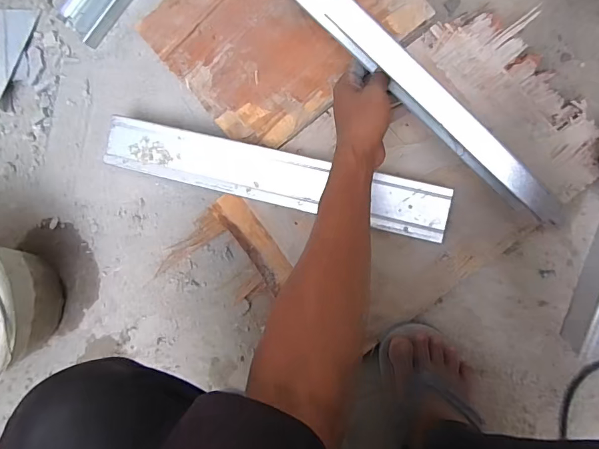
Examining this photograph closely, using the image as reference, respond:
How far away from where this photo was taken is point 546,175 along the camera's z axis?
1.772ft

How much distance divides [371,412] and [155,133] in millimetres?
493

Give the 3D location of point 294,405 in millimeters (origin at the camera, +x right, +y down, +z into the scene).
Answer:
(-4, 132, 315)

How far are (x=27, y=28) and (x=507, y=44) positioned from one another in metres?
0.769

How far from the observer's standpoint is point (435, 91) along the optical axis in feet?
1.369

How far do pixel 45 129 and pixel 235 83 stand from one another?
341mm

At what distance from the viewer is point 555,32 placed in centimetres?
53.5

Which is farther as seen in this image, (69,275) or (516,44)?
(69,275)

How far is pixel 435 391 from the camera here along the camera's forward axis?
1.803ft

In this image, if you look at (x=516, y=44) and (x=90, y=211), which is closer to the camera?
(x=516, y=44)

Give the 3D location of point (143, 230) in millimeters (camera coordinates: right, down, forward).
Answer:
(-248, 6, 654)

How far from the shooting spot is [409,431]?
54.8cm

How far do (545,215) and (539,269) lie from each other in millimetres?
169

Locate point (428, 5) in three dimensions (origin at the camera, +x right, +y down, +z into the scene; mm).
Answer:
(187, -319, 564)

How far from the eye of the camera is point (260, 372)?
0.329 meters

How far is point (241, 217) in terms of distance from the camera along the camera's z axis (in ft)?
2.015

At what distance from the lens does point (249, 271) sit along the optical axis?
62.2 cm

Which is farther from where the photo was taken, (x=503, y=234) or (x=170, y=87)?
(x=170, y=87)

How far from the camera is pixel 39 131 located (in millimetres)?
674

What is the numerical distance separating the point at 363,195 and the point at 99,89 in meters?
0.504

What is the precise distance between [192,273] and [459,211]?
0.405 metres
